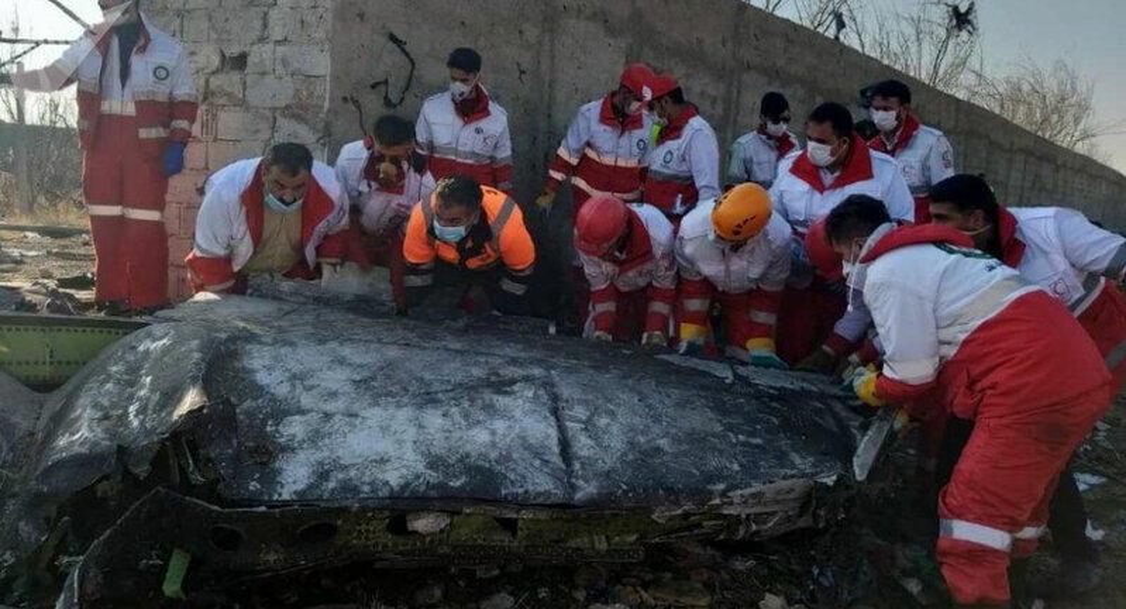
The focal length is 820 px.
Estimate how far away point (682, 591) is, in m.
2.660
